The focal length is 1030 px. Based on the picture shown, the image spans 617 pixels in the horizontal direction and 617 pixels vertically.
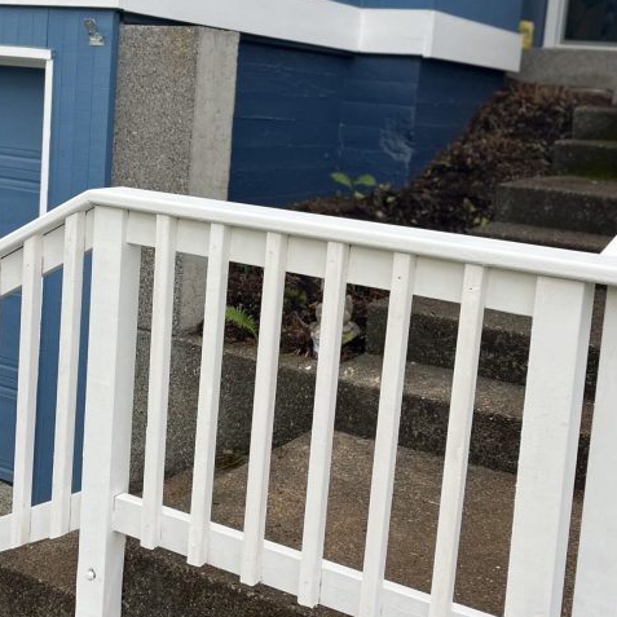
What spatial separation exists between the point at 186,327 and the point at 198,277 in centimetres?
24

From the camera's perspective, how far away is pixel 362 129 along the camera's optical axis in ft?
20.4

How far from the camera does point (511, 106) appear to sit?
697 cm

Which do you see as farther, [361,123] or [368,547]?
[361,123]

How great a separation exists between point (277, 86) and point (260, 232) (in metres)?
3.38

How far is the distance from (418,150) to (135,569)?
389 centimetres

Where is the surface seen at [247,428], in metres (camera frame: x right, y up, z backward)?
(-0.25, -0.49, -4.22)

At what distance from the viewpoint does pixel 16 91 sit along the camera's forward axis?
15.8ft

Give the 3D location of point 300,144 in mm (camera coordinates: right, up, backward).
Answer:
(-44, 947, -5889)

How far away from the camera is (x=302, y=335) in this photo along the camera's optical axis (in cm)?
432

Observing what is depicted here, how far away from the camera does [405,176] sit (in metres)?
6.15

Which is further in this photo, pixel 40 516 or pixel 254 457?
pixel 40 516

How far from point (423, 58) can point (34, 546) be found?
12.5 feet

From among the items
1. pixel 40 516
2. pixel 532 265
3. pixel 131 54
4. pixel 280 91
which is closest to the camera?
pixel 532 265

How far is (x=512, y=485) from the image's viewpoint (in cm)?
342

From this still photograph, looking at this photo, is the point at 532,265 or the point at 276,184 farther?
the point at 276,184

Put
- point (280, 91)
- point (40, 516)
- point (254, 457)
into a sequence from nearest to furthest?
1. point (254, 457)
2. point (40, 516)
3. point (280, 91)

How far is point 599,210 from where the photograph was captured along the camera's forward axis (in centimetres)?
494

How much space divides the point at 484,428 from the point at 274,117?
2.57 metres

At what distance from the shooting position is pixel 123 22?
4.27 m

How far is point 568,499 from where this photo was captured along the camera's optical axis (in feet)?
6.47

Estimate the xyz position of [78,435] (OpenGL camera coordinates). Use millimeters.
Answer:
(-944, -519, -4196)

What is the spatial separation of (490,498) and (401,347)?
1.36m
